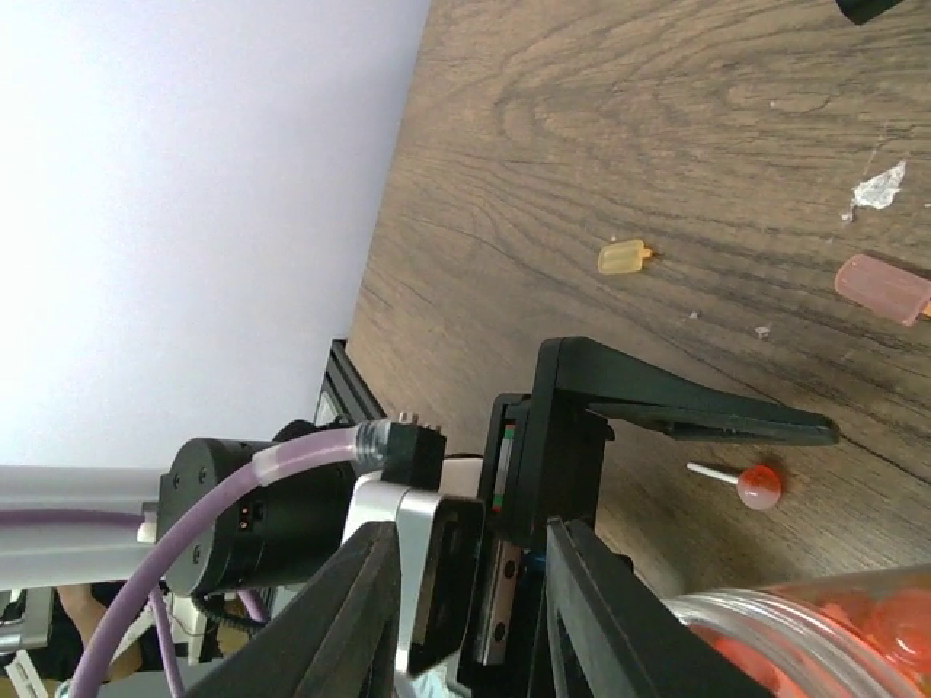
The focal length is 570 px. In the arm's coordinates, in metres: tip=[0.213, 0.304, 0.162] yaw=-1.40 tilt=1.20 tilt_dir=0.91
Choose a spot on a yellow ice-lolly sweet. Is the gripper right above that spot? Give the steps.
Yellow ice-lolly sweet: at (621, 258)
Where the gripper would land: (915, 548)
Offset right in the image ≈ -0.094 m
Offset up in the image ≈ 0.135 m
Image right, in the arm's axes = (cos(yaw), sin(yaw)) = (cos(-1.40), sin(-1.40)) = (0.170, -0.985)
Image up, in the arm's axes = (-sin(yaw), cos(yaw)) = (0.985, 0.170)
Move = offset right · image right + offset up · image up = -0.094 · (0.170, -0.985) + 0.135 · (0.985, 0.170) = (0.117, 0.116) m
New position = tip + move = (0.213, 0.304) + (0.117, 0.116) = (0.330, 0.420) m
Distance to move = √(0.117² + 0.116²) = 0.165 m
Lined up (within 0.02 m)? 0.165 ≥ 0.02, so no
